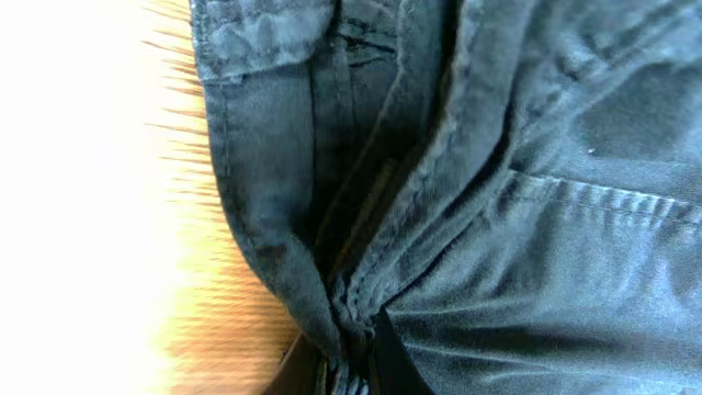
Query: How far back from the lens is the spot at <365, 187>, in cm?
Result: 9.6 centimetres.
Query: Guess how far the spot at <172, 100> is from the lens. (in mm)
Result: 74 millimetres.
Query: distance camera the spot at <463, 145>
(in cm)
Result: 10.4 centimetres.
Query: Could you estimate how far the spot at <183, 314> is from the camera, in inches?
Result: 3.5 inches.
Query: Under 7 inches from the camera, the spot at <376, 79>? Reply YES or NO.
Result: YES.
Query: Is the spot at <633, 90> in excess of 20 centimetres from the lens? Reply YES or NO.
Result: NO.
